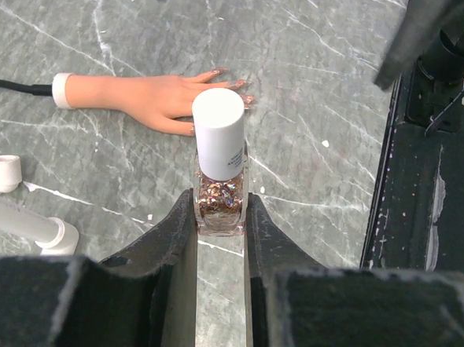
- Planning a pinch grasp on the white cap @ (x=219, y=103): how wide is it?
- around 1.4 cm
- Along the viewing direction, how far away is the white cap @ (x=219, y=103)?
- around 9.9 cm
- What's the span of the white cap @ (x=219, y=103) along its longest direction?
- around 3.0 cm
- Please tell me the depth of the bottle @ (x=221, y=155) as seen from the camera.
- around 10.4 cm
